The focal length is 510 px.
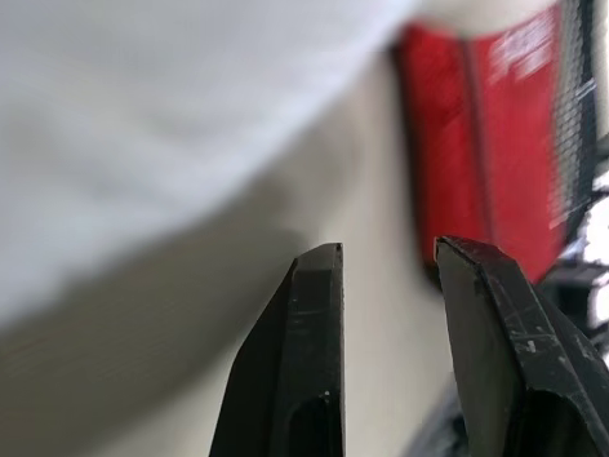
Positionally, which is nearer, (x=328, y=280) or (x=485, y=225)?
(x=328, y=280)

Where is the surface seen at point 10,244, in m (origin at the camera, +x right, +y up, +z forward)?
(-0.042, -0.002, 0.076)

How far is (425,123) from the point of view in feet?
0.46

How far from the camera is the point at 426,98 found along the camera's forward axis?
0.447 feet

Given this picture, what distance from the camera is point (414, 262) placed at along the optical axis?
0.16 m

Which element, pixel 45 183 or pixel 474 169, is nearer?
pixel 45 183

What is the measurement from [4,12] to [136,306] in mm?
46

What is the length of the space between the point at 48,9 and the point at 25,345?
1.90 inches

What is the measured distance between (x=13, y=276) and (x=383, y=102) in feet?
0.30

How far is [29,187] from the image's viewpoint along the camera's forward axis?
0.08m

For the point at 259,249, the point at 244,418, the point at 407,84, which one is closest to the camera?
the point at 244,418

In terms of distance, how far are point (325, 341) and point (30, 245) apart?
45 millimetres

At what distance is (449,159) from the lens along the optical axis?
14.5 cm

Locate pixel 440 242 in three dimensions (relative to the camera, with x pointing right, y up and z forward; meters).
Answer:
(0.027, -0.003, 0.101)

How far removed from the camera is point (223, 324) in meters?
0.10

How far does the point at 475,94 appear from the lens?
0.14 m

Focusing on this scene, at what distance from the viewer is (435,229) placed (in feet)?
0.51

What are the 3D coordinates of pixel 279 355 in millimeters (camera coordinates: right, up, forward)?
(-3, -17, 70)

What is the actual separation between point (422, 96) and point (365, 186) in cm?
3.0

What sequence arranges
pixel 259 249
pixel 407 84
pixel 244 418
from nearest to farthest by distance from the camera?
pixel 244 418 → pixel 259 249 → pixel 407 84

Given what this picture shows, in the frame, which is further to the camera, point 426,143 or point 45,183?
point 426,143

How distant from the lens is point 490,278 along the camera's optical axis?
7.7 cm
